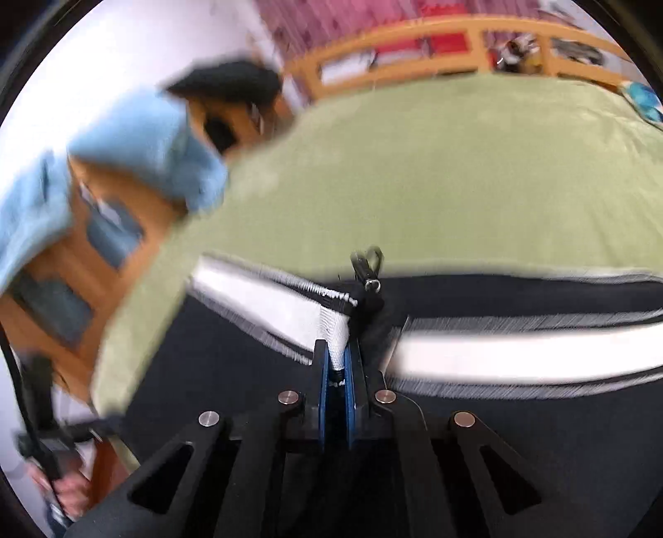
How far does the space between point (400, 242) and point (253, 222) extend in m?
0.270

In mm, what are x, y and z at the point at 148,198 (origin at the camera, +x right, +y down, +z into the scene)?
(-511, -228, 526)

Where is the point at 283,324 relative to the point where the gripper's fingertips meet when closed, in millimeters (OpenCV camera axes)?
(-39, -6, 47)

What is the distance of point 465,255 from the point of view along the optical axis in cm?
19.7

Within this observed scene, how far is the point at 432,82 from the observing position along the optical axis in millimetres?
628

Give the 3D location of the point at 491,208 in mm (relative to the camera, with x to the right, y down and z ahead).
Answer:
(158, -75, 219)

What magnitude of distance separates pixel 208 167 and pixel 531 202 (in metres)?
0.711

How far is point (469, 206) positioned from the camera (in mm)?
233

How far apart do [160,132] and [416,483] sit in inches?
26.42

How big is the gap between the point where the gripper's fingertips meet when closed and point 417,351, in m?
0.056

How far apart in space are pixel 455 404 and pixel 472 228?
16.3 centimetres

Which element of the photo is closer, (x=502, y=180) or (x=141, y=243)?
(x=502, y=180)

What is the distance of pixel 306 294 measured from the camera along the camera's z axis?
17.3cm

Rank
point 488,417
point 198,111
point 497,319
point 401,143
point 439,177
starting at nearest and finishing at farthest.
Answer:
point 488,417
point 497,319
point 439,177
point 401,143
point 198,111

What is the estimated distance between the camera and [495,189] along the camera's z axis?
0.234 meters

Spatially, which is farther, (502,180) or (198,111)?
(198,111)

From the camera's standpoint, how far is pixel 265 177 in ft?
1.782

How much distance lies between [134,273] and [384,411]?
2.276 ft

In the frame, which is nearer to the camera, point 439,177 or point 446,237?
point 446,237

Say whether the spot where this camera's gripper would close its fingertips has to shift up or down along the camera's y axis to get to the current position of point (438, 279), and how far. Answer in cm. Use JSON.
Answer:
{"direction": "up", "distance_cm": 3.8}

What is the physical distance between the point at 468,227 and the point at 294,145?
59.6 centimetres

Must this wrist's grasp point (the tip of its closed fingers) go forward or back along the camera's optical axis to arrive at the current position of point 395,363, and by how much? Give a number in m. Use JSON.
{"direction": "forward", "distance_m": 0.024}

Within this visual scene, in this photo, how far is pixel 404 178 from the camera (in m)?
0.313

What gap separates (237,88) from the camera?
1.913ft

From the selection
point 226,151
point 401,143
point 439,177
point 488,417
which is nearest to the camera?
point 488,417

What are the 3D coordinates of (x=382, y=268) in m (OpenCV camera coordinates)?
(0.041, -0.012, 0.224)

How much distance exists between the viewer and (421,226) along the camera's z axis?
9.53 inches
